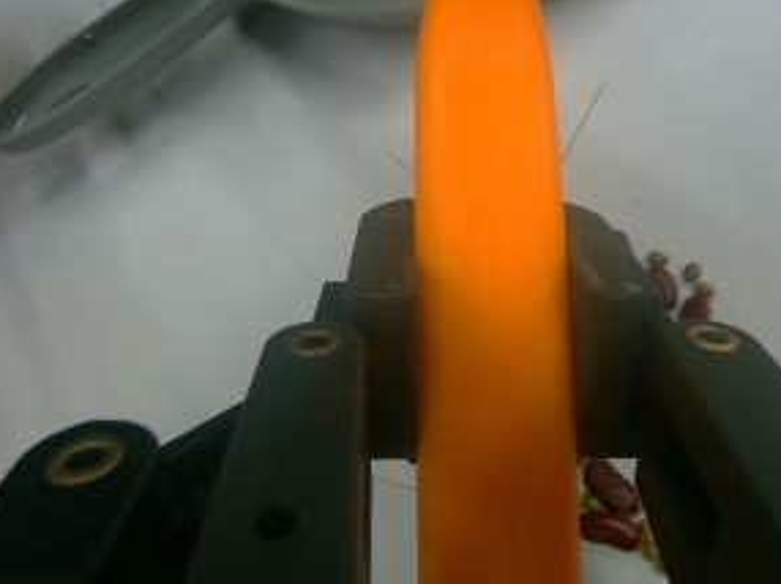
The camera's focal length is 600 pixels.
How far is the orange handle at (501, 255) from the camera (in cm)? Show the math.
Real size ≈ 1.7 cm
Edges: (419, 257), (563, 255)
Size in the image = √((563 − 419)² + (257 − 255)²) = 144 px
Distance = focal length × real size ÷ size in the image = 600 × 1.7 ÷ 144 = 7.1 cm
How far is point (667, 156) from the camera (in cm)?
19.2
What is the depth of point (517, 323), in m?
0.07
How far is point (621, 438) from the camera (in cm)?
7.7
